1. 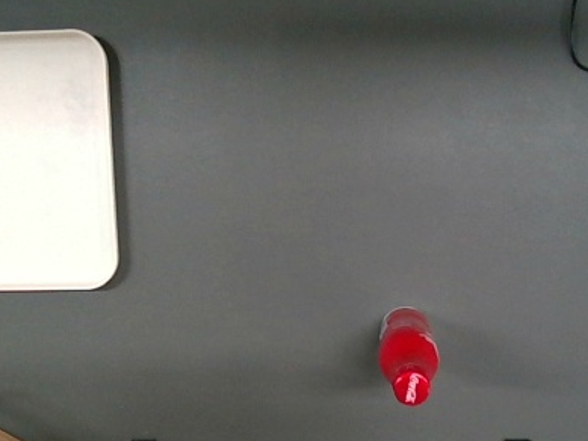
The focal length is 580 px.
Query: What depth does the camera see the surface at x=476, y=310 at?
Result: Approx. 0.588 m
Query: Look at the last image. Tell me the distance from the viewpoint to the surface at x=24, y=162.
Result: Approx. 0.653 m
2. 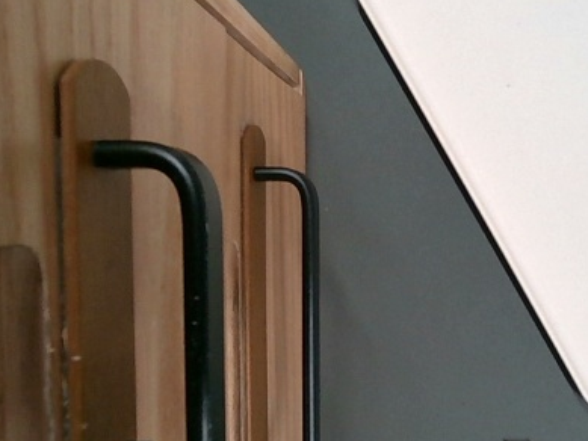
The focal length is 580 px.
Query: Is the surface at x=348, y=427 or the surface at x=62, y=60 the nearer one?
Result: The surface at x=62, y=60
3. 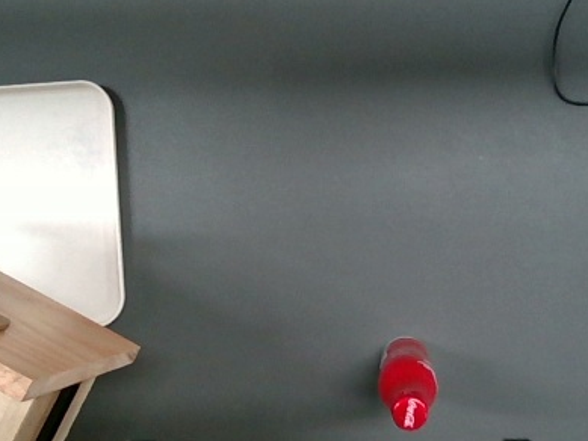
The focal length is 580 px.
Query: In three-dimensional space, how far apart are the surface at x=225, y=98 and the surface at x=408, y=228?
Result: Approx. 0.241 m
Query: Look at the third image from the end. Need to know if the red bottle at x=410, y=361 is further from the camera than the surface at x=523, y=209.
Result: No
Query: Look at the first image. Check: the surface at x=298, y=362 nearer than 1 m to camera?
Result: Yes
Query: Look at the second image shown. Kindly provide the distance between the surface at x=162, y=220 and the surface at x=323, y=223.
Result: Approx. 0.239 m
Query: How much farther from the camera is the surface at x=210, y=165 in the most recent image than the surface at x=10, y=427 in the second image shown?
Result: 0.514 m
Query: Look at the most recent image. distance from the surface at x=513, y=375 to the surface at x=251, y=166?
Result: Approx. 0.359 m
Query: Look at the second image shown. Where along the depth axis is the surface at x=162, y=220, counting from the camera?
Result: Approx. 0.194 m
